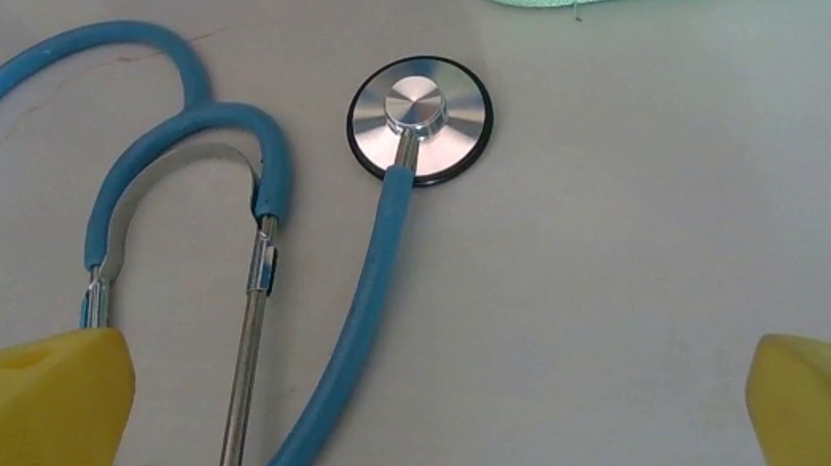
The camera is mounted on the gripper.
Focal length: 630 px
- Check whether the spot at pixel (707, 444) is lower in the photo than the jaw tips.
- yes
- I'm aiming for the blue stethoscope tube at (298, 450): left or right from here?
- left
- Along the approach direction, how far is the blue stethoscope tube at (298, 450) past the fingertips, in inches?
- ~1.1 in
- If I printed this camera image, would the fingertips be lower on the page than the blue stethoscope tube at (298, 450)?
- no
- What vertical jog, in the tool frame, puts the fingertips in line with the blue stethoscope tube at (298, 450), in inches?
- 2.3 in down
